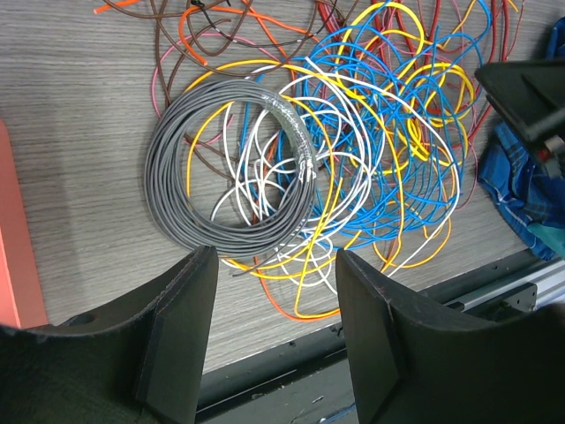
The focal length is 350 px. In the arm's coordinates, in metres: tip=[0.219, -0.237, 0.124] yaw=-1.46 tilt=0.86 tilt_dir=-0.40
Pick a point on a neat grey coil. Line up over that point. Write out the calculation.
Neat grey coil: at (230, 168)
Going straight down, the gripper lands at: (204, 221)
Gap right in the picture ≈ 0.021 m
Gap up in the picture ≈ 0.036 m
Picture right, in the arm's axes = (cos(yaw), sin(yaw)) = (cos(-1.46), sin(-1.46)) = (0.111, -0.994)
Picture up, in the arm's axes = (-sin(yaw), cos(yaw)) = (0.994, 0.111)
Move = gap right * picture right + gap up * picture up = 0.021 * (0.111, -0.994) + 0.036 * (0.994, 0.111) = (0.038, -0.017) m
New position = tip + move = (0.219, -0.237) + (0.038, -0.017) = (0.257, -0.254) m
Distance to move = sqrt(0.038^2 + (-0.017)^2) = 0.042 m
Already lined up (within 0.02 m)? 0.042 >= 0.02, so no
